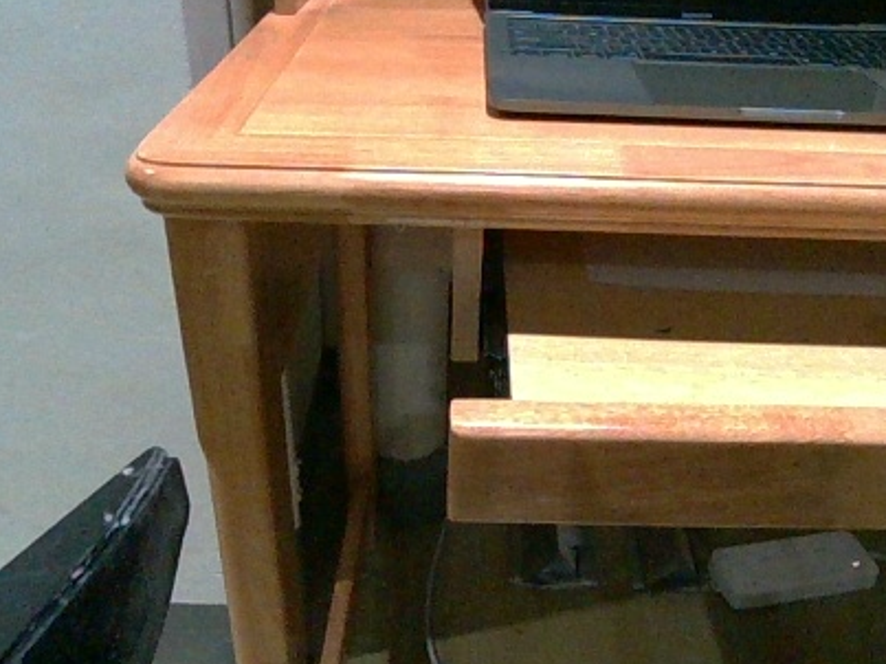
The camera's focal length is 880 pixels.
Input: Must the end effector translate rightward to align with the pull-out wooden tray located at [702, 379]?
Output: Yes.
Input: Distance from the jaw tips to the pull-out wooden tray located at [702, 379] along the approach axis? Tell me briefly.
Output: About 24.2 cm along the axis.
